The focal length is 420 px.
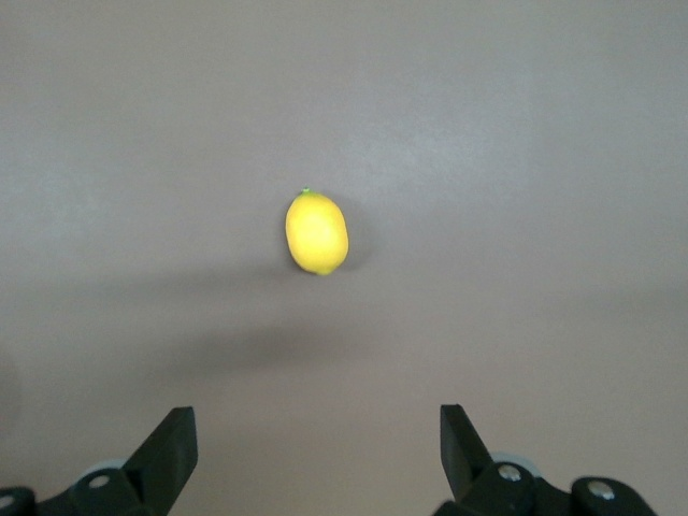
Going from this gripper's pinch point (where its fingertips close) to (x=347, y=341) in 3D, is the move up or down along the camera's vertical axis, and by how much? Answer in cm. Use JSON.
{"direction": "down", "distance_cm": 3.0}

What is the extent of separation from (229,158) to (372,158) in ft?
0.491

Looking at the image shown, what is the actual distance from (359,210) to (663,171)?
327mm

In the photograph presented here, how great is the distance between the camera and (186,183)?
0.435 m

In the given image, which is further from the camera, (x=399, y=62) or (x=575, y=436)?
(x=575, y=436)

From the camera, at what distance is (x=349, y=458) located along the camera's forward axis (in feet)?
1.562

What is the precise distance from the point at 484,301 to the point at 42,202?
48.3 cm

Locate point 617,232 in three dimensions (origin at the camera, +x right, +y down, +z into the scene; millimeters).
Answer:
(294, -29, 448)

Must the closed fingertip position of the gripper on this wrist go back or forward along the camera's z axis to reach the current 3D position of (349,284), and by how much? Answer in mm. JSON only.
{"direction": "forward", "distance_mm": 289}

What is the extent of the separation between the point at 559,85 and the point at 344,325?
0.338 meters

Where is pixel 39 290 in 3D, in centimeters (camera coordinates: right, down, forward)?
(-33.1, 3.3, 44.3)

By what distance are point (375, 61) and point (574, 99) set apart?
0.211m

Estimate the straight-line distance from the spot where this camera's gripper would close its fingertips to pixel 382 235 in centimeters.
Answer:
30.0

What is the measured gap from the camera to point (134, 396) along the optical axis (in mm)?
459

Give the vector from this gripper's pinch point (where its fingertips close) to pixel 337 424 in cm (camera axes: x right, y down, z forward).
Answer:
(0.0, 12.7, 30.7)

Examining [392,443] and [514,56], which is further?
[392,443]

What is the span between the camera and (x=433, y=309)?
1.500ft

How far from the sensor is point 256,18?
0.415m

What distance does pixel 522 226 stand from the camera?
44.6 centimetres

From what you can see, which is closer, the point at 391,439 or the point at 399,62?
the point at 399,62

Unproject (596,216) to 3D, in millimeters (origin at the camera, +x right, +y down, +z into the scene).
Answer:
(269, -46, 445)

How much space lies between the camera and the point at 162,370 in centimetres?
45.7

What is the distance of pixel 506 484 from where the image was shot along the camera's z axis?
10.0 cm

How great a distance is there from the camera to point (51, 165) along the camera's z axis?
0.429 m

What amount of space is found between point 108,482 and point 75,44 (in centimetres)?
46.7
